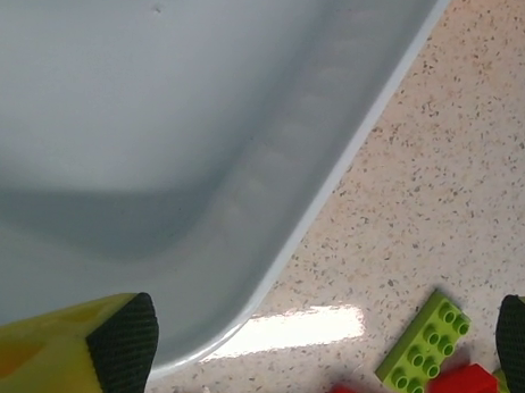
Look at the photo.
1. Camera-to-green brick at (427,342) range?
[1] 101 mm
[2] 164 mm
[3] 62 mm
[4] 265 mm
4
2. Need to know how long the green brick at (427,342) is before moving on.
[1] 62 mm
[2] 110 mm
1
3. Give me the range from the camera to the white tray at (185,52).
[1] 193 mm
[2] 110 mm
1
